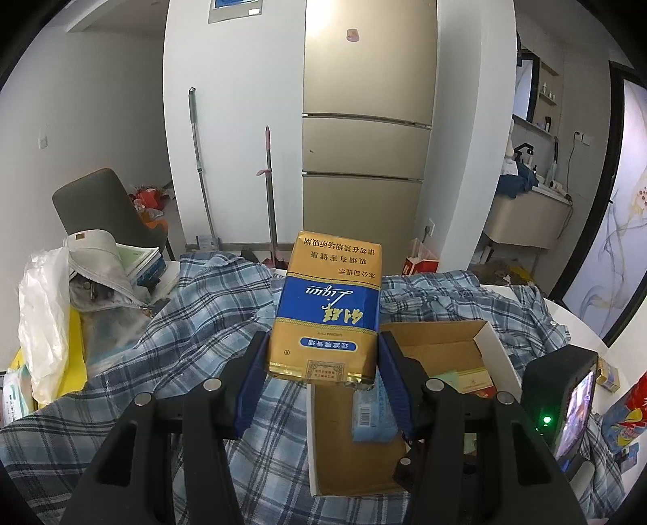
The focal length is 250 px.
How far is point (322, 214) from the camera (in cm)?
107.0
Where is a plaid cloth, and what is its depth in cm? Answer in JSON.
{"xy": [225, 298], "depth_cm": 31.8}
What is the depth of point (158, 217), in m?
2.213
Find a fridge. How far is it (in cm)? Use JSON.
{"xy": [369, 72], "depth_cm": 69.0}
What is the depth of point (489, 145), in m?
0.901
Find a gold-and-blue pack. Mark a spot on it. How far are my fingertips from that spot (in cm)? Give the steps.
Where the fingertips would meet: at (323, 337), depth ≈ 13.1 cm
Gold-and-blue pack: at (324, 332), depth ≈ 11.0 cm
Forward = object depth - fingertip depth = 11.0 - 13.1 = -2.1 cm
Right of the fingertips ≈ 0.1 cm
Down from the fingertips ≈ -0.8 cm
Total distance = √(forward² + right² + down²) = √((-2.1)² + 0.1² + (-0.8)²) = 2.2 cm
